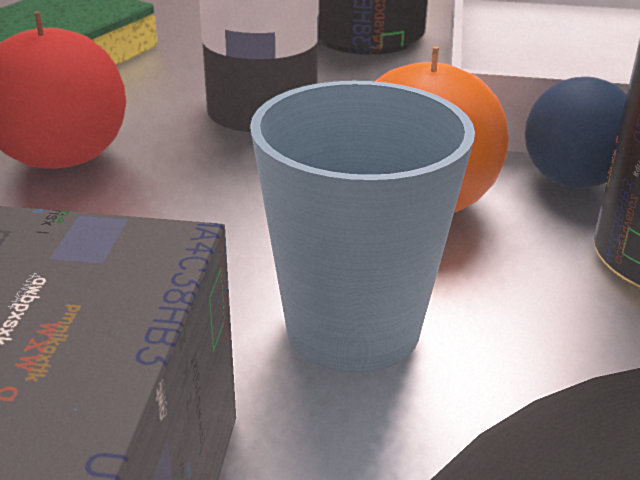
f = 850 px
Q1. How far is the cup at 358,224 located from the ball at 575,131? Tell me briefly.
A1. About 15.9 cm.

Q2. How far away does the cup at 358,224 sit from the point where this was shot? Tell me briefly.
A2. Depth: 24.5 cm.

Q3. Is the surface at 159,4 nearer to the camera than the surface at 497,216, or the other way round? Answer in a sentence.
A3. That's the surface at 497,216.

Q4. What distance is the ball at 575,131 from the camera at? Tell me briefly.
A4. Approximately 36.3 cm.

